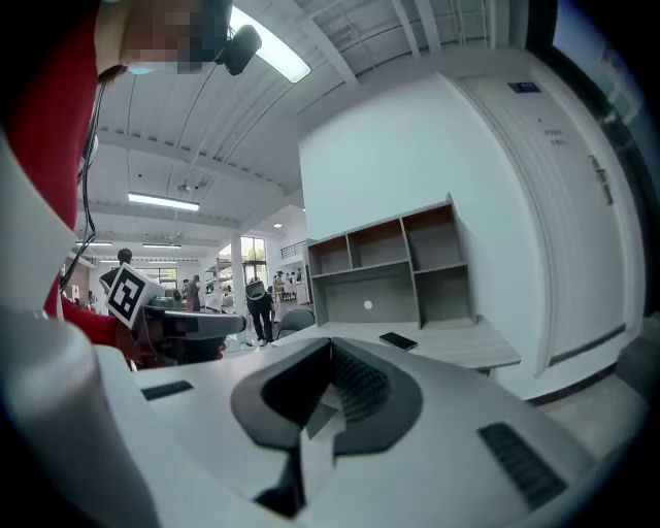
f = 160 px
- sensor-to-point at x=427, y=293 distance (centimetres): 69.7
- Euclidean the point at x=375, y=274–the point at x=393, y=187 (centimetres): 48.5
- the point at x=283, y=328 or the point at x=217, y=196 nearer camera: point at x=283, y=328
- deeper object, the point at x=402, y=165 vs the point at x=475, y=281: point at x=402, y=165
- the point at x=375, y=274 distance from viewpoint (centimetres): 83.8
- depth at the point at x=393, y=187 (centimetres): 75.6
